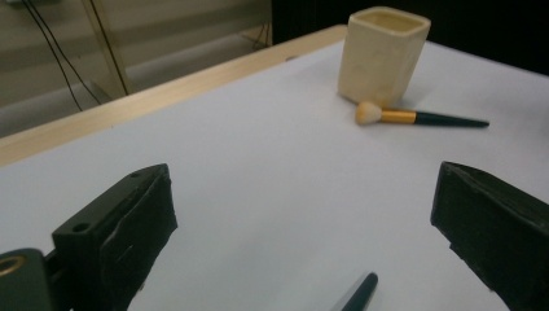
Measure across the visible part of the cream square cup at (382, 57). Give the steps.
True span ≈ 9.3 cm
Opposite edges: (344, 48), (414, 65)
Span in pixels = sqrt((414 - 344)^2 + (65 - 48)^2) = 72 px
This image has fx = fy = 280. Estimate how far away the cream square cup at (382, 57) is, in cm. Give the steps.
Depth = focal length * true span / span in pixels = 280 * 9.3 / 72 = 36.2 cm
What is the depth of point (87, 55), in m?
1.222
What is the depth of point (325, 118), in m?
0.376
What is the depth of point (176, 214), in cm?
25.9
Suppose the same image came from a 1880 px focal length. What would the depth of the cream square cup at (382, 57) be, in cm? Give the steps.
Depth = focal length * true span / span in pixels = 1880 * 9.3 / 72 = 242.8 cm
